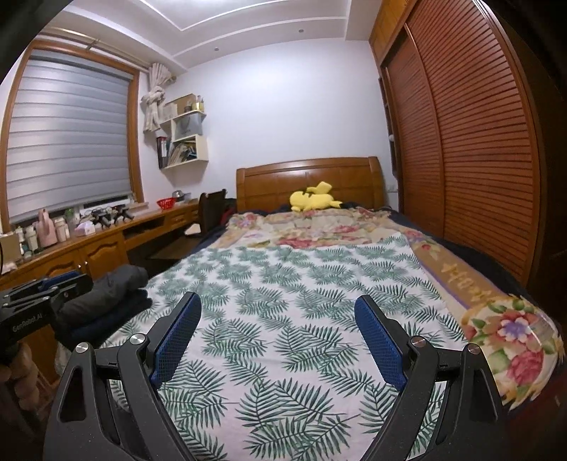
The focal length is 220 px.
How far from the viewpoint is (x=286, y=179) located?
2096mm

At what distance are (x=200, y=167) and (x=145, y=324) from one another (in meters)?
2.105

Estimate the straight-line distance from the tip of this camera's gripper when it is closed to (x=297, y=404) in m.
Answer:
0.299

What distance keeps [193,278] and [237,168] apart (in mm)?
1635

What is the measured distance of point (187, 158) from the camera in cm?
211.4

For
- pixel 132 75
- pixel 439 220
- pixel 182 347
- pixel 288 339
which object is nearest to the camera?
pixel 182 347

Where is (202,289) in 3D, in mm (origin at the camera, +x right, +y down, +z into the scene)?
(-286, 205, 787)

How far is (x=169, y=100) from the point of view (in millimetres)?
2129

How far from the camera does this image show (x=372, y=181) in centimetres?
194.4

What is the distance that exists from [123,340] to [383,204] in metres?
2.199

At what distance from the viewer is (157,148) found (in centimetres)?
205.0

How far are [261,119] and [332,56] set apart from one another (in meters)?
1.106

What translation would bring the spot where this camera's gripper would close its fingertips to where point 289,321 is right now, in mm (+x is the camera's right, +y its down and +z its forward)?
(33, 201, 440)

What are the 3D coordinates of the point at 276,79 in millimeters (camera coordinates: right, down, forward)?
(-12, -1678, 1913)

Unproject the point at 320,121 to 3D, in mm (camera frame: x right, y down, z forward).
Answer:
(435, -1154, 1971)

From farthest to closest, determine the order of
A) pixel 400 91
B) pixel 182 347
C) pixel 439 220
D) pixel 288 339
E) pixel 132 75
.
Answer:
pixel 132 75 > pixel 400 91 > pixel 439 220 > pixel 288 339 > pixel 182 347

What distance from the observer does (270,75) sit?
1906 millimetres

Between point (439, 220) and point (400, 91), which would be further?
point (400, 91)

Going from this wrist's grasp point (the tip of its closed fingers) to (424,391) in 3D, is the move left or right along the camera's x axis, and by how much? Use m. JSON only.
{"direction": "right", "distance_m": 0.047}

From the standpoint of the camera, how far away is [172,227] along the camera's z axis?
1805mm

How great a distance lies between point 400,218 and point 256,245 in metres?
1.035

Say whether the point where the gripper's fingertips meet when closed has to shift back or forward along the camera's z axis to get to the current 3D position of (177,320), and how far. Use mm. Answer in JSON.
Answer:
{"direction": "back", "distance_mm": 42}

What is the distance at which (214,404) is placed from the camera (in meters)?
0.294

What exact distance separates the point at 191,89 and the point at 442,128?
258.8cm

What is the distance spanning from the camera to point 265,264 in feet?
3.246

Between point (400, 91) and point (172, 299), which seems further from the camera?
point (400, 91)
